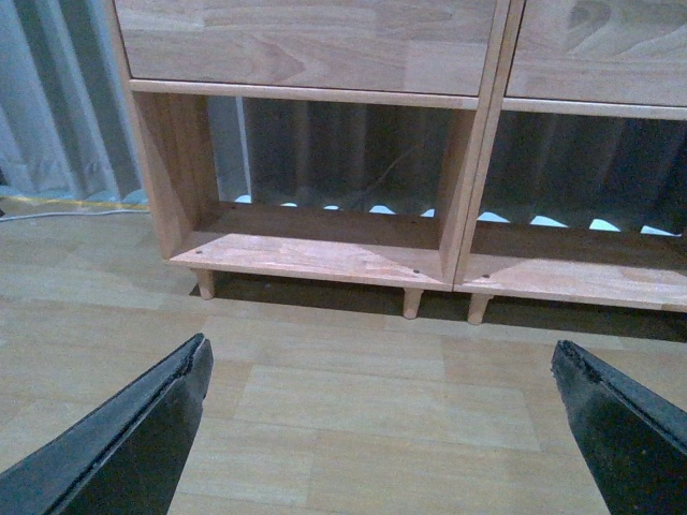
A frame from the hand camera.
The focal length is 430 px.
1. Tell me how far into the scene the pale wood-plank floor near (354, 398) sits, measured from the camera. A rough figure will do.
742 millimeters
2. Is the point at (649, 88) further back in the scene than the point at (87, 173)?
nope
3. How far back from the lens is the point at (440, 467)? A rough figure will do.
640 millimeters
4. In three-dimensional space, how far apart are the point at (440, 467) and the point at (649, 88)? A rough figure will do.
631 millimeters
5. how much deeper in the frame is the point at (193, 298) than the point at (349, 468)
A rough figure will do.
309 millimeters
6. the point at (327, 460) further from lens than the point at (539, 276)
nope
